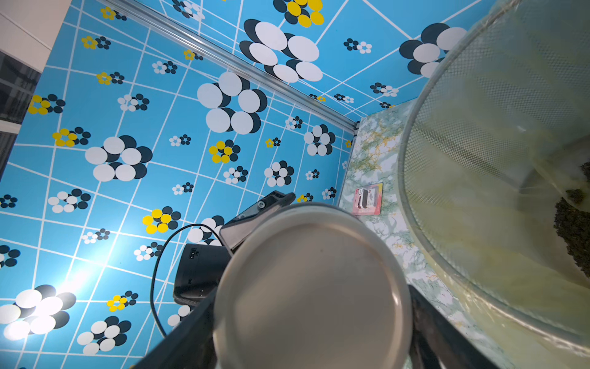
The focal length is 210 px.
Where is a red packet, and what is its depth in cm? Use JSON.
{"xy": [367, 195], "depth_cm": 68.4}
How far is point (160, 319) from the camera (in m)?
0.697
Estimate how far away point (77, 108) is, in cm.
58.7
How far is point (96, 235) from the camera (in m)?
0.619
